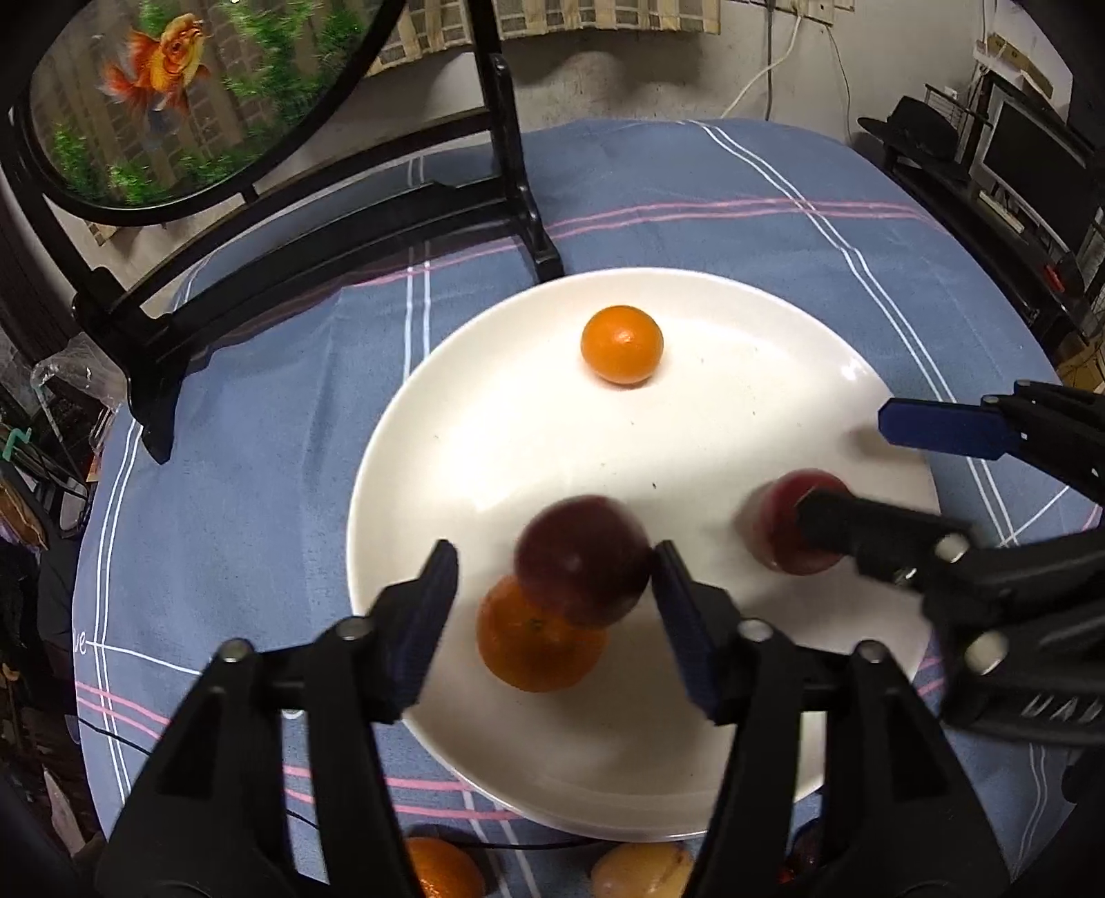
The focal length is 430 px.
Towing the dark fruit seen at [585, 553] and the small orange fruit seen at [623, 341] away from the lens together, is the small orange fruit seen at [623, 341] the trailing one?
no
To touch the dark fruit seen at [585, 553], would the camera have to travel farther than the small orange fruit seen at [623, 341] is from it?
no
